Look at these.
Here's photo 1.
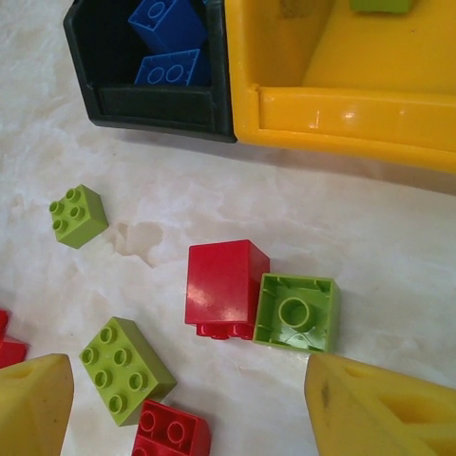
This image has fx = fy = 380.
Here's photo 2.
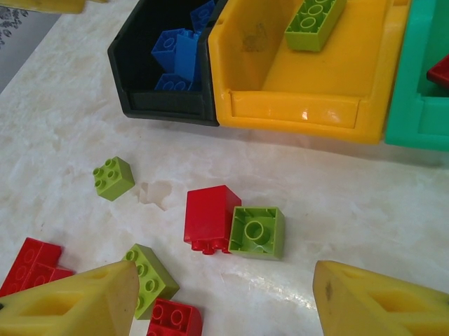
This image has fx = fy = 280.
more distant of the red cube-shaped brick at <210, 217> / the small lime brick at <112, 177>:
small lime brick
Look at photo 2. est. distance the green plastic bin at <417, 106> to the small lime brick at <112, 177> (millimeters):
245
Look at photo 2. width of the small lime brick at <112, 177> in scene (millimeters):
41
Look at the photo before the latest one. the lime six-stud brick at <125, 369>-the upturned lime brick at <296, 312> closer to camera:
upturned lime brick
